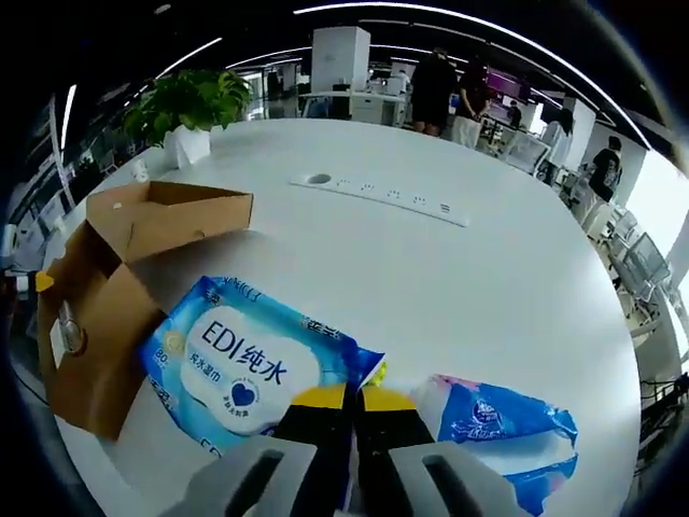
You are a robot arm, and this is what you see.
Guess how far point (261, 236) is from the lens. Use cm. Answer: The camera is 25.7 cm from point (261, 236).
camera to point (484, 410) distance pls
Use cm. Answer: It's roughly 9.1 cm from the lens.
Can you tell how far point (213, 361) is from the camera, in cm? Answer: I'd say 12.5 cm.
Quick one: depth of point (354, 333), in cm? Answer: Estimated at 18.3 cm.
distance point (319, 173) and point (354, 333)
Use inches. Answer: I'd say 12.3 in.
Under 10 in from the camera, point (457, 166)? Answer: no
